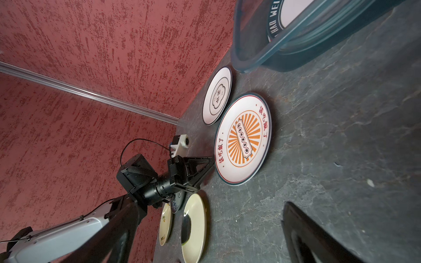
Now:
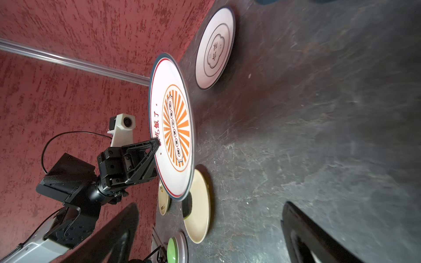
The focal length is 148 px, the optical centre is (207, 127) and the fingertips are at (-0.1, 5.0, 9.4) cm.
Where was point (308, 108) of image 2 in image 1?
[276, 139]
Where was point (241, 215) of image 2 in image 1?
[231, 233]
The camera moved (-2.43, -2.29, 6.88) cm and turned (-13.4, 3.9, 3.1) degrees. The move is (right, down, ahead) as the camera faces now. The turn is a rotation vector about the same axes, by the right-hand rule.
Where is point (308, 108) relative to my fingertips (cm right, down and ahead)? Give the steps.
In image 1: (276, 139)
Lens distortion: small
Without the rotation = (276, 139) rotated by (13.4, -3.9, -3.1) degrees = (264, 101)
Shift in x = 264 - 308 = -44 px
Pixels from centre = 264 - 207 = 57 px
Depth = (focal length * move right - pixels from centre * move ahead) / shift = (148 * (-2.43) - 57 * 6.88) / (-44) = (-359.64 - 392.16) / (-44) = -751.8 / (-44) = 17.1 cm
Right of the camera = (x - centre x) * depth / focal length = (308 - 207) * 17.1 / 148 = 11.7 cm
Down from the camera = (y - centre y) * depth / focal length = (108 - 127) * 17.1 / 148 = -2.2 cm
From the fingertips = (right, down, depth) - fingertips = (11.7, -2.2, 17.1) - (-0.1, 5.0, 9.4) = (11.8, -7.2, 7.7) cm
Between the fingers? no
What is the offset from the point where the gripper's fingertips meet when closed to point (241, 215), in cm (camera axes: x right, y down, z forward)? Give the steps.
In image 1: (231, 233)
Lens distortion: small
Without the rotation = (231, 233) rotated by (13.4, -3.9, -3.1) degrees = (223, 186)
Shift in y = 186 - 215 = -29 px
Pixels from centre = 186 - 127 = 59 px
Depth = (focal length * move down - pixels from centre * move ahead) / shift = (148 * (-2.29) - 59 * 6.88) / (-29) = (-338.92 - 405.92) / (-29) = -744.84 / (-29) = 25.7 cm
Right of the camera ≈ 5.8 cm
Down from the camera ≈ 14.3 cm
From the fingertips = (right, down, depth) - fingertips = (5.8, 14.3, 25.7) - (-0.1, 5.0, 9.4) = (5.9, 9.3, 16.3) cm
Between the fingers? no
